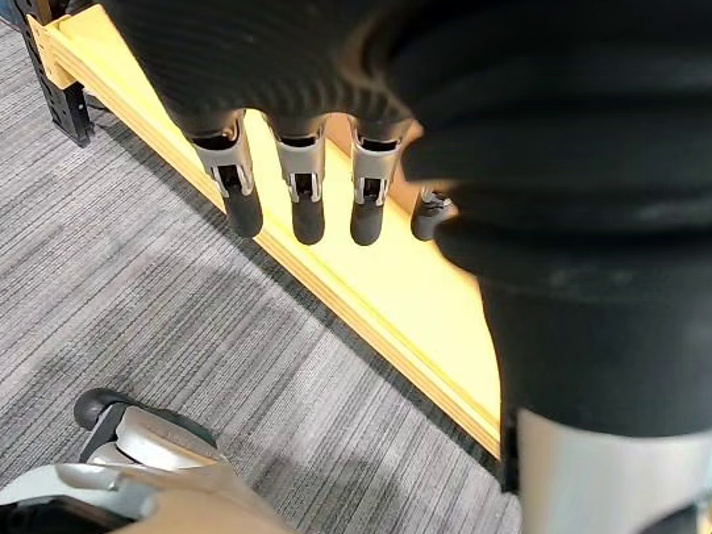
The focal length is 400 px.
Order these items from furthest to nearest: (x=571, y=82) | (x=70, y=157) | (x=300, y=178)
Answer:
1. (x=70, y=157)
2. (x=300, y=178)
3. (x=571, y=82)

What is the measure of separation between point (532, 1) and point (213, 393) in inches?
21.50

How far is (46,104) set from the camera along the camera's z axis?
0.557 meters

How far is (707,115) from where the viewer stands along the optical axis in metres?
0.045

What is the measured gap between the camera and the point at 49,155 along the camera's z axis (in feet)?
1.760

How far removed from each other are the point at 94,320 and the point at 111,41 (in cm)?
32.0

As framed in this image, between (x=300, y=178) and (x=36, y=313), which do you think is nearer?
(x=300, y=178)

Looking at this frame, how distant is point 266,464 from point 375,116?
51.9 centimetres

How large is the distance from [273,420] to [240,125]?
0.486m

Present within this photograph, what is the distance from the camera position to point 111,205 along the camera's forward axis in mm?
544

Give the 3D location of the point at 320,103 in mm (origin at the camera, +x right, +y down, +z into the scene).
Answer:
(-8, -35, 88)

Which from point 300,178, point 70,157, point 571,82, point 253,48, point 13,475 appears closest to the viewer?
point 571,82

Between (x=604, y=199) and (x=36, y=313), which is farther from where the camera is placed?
(x=36, y=313)

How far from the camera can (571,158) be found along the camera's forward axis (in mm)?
50

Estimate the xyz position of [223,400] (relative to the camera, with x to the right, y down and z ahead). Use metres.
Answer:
(-0.178, 0.179, 0.511)

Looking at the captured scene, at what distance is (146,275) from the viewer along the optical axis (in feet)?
1.743

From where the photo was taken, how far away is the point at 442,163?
2.52 inches

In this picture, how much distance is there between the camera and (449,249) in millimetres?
70

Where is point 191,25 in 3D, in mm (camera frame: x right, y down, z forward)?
(-26, -38, 66)

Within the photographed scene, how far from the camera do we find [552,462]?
6.1 centimetres

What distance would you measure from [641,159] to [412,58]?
0.111 feet

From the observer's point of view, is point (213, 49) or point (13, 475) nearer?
point (213, 49)
